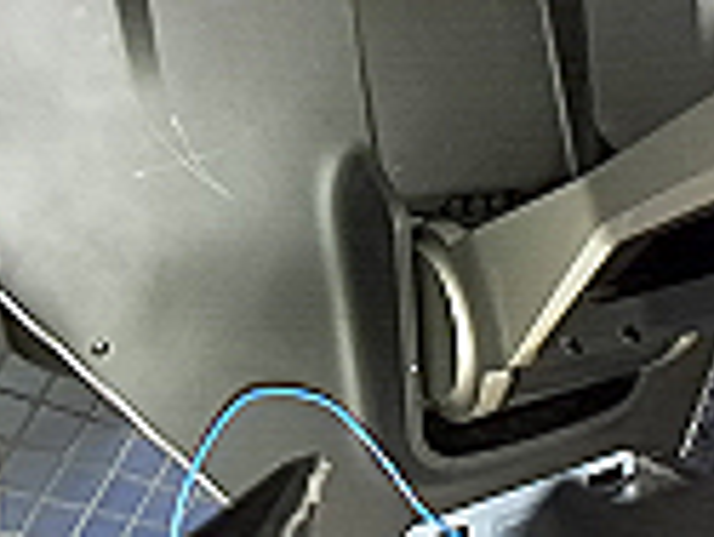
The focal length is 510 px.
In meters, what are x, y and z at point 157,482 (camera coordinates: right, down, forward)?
(-0.243, 0.263, 0.636)

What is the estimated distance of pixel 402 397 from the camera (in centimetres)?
32.8

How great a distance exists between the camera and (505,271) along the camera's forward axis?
262 mm

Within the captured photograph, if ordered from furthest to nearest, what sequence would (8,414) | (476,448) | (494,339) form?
(8,414), (476,448), (494,339)

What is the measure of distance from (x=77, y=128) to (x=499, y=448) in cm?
33.7

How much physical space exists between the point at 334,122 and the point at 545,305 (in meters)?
0.195

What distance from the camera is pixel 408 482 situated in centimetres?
35.6

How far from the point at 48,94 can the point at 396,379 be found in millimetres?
266

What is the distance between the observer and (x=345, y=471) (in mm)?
353

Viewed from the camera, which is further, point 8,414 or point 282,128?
point 8,414

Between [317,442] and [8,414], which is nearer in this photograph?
[317,442]

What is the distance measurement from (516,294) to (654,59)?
1.082 feet

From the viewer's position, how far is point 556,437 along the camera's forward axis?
0.367 meters

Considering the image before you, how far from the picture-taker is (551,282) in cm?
24.0

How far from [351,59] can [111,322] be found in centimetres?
23.1

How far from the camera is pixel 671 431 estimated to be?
43.5cm

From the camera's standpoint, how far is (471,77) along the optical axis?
0.428m

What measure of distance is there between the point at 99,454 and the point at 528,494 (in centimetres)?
48.8

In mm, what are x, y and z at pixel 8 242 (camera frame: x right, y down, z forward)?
(-192, -14, 297)

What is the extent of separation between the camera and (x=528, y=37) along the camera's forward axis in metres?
0.440

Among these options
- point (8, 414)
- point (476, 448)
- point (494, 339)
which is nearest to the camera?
point (494, 339)

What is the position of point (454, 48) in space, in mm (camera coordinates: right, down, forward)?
(81, -183, 425)
